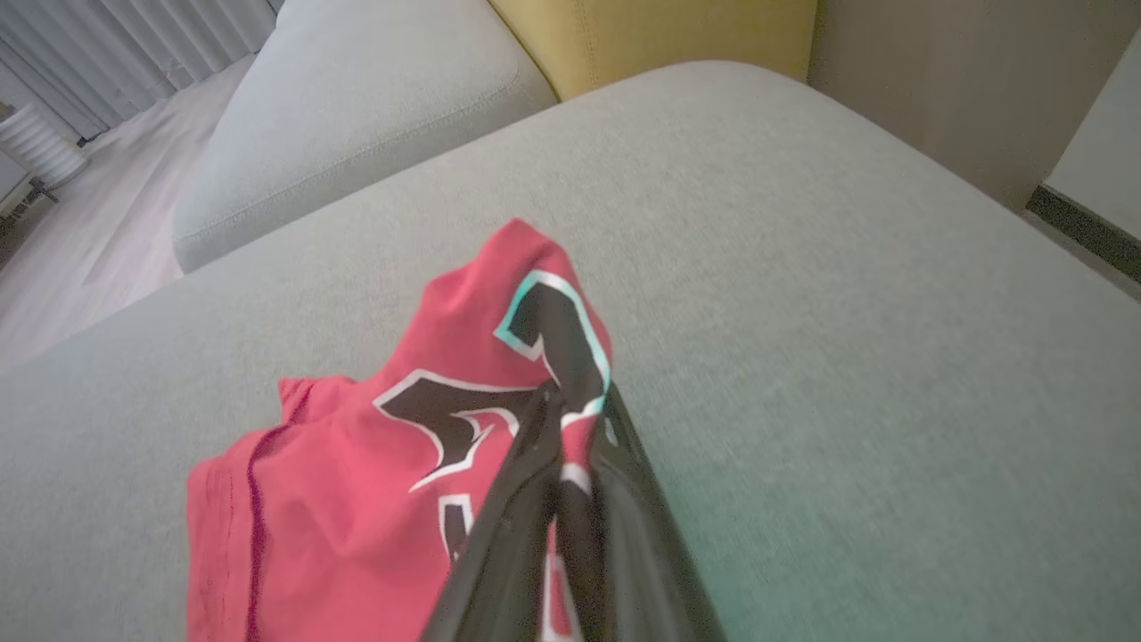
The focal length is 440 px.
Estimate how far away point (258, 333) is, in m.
0.280
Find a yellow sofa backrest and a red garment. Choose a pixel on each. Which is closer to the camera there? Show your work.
Yellow sofa backrest: at (595, 41), depth ~ 46.4 cm
Red garment: at (334, 505), depth ~ 15.8 cm
Depths: 15.8 < 46.4
Answer: red garment
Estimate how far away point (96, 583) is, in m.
0.205
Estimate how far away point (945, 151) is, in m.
0.480
